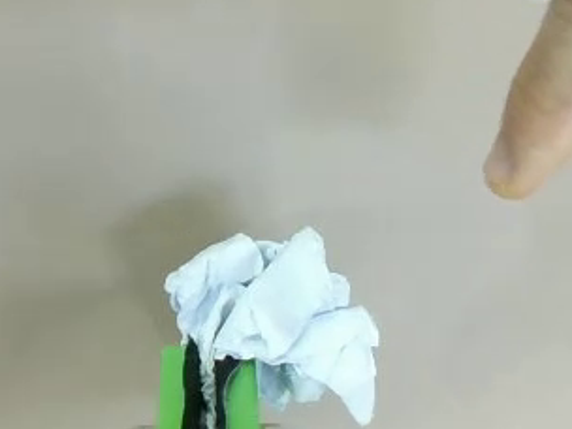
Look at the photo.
The distance between the lens and the paper ball at pixel x=283, y=317 is 15.2 centimeters.
Depth comparison of the spot at x=247, y=61 and the spot at x=441, y=296: the farther is the spot at x=441, y=296.
The vector from the spot at x=520, y=238 to the paper ball at pixel x=283, y=317 has a length of 10.3 centimeters.
The depth of the spot at x=298, y=215 is 19.1 centimeters.
